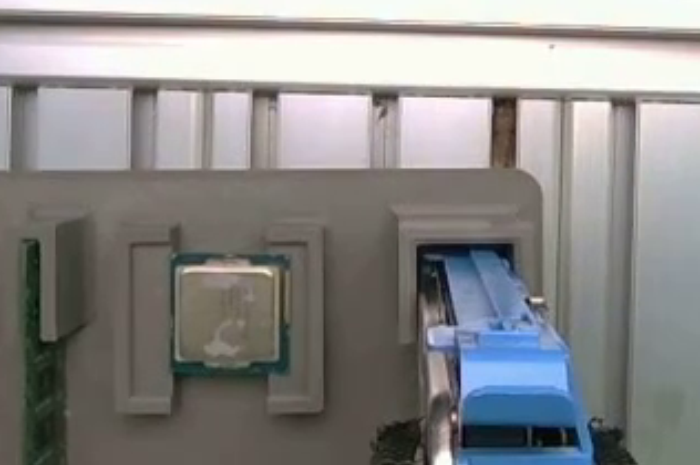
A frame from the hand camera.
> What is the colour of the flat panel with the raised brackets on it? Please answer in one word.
Grey
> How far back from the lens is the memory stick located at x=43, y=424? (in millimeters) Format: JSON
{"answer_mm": 265}
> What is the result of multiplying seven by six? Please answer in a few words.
It is forty-two
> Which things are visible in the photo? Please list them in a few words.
Processor chip, green circuit board, grey holder, blue-and-metal device, metal panels
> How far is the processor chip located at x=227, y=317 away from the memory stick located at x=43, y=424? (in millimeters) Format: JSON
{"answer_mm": 64}
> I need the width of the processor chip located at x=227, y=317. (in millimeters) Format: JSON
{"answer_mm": 35}
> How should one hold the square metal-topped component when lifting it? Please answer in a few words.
Gently, by its edges
